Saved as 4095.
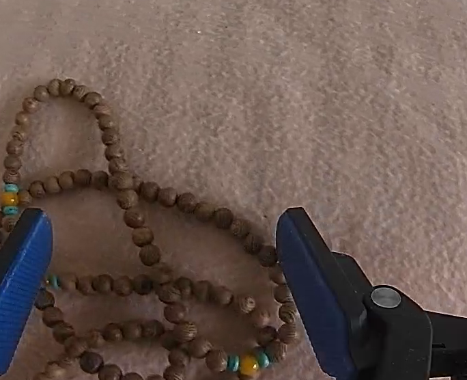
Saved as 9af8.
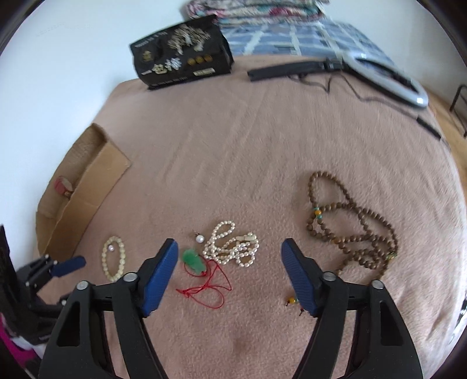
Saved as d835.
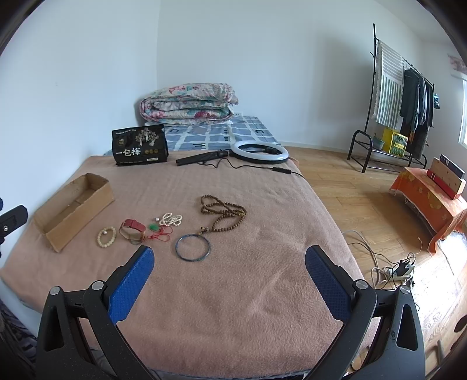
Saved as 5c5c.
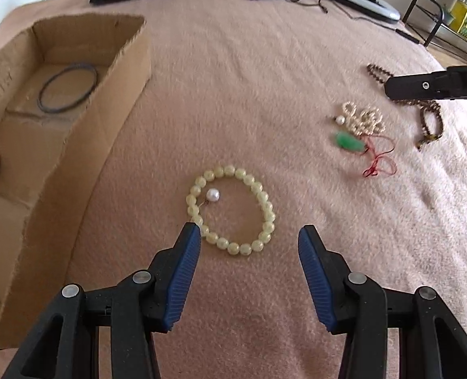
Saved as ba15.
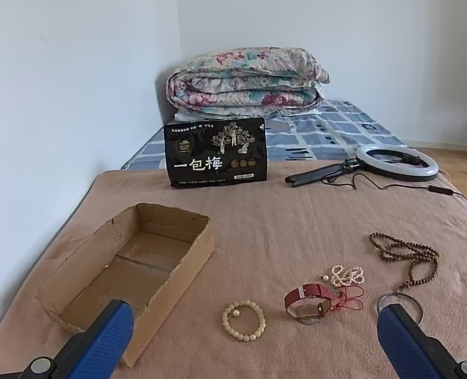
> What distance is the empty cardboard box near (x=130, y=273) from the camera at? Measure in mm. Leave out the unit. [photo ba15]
438
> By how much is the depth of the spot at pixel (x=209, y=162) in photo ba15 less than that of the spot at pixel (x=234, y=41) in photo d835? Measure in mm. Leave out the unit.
547
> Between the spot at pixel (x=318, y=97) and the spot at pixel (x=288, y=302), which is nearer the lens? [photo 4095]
spot at pixel (x=288, y=302)
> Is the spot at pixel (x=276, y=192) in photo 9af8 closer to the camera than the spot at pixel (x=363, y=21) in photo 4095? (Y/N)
N
